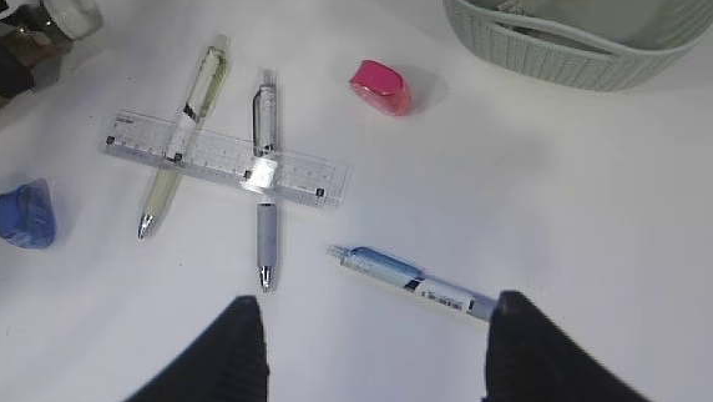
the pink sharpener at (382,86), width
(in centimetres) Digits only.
4.1
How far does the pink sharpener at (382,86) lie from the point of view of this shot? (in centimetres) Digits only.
37.5
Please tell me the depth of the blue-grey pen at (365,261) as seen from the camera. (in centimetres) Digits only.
37.8
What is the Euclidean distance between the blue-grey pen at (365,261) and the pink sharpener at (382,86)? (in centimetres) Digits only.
10.8
